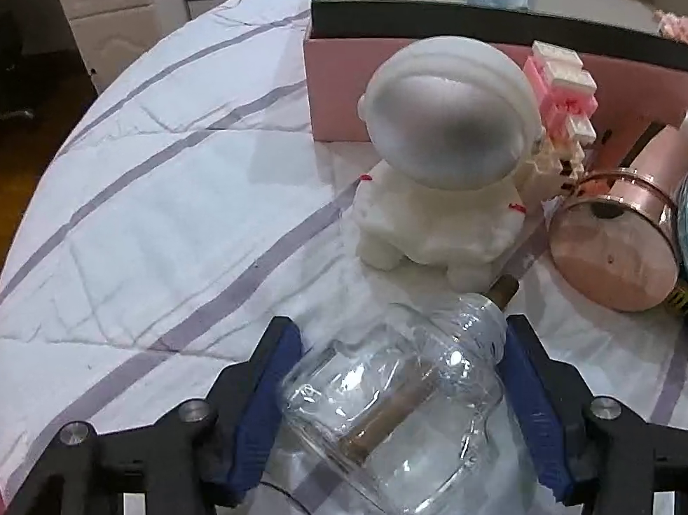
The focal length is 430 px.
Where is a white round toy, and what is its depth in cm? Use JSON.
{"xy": [449, 113], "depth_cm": 10.3}
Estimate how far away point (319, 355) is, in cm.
11.0
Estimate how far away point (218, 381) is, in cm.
8.4
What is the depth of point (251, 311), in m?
0.121
